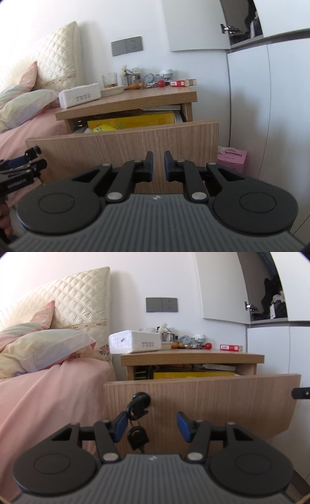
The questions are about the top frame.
Answer this for the image: the nightstand at pixel (135, 101) closer to the camera than the wardrobe at pixel (271, 97)? (Y/N)
Y
What's the camera depth reading for the tissue pack at pixel (79, 98)? Reply in plain English.
I'd say 16.0 inches.
between pixel (176, 103) and the flat box at pixel (135, 122) which is further from camera
Reply in plain English.
The farther one is the flat box at pixel (135, 122).
Looking from the camera, how much further away is pixel (224, 158) than pixel (181, 155)? Reply in plain English.
My estimate is 15.2 inches.
Could you check if the small carton at pixel (183, 83) is closer to the camera than 10 inches? (Y/N)
N
Judging by depth only, is pixel (190, 186) nearer to the viewer than pixel (130, 94)? (Y/N)
Y
distance the flat box at pixel (135, 122) and the nightstand at pixel (135, 101)
Reply in plain English.
Just about 4.3 inches.
Estimate the distance between the camera and pixel (171, 120). Reply in plain English.
The depth is 16.6 inches.
